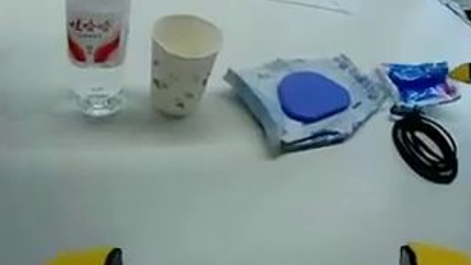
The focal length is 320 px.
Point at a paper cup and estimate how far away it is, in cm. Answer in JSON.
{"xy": [184, 63], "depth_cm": 25.3}
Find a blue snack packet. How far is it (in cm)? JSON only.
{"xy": [421, 81], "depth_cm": 46.0}
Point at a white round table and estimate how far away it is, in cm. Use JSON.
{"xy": [222, 235], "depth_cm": 23.2}
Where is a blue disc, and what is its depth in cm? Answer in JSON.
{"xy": [306, 100], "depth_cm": 37.2}
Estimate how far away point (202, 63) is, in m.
0.262
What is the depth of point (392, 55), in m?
0.597
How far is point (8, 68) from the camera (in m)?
0.274
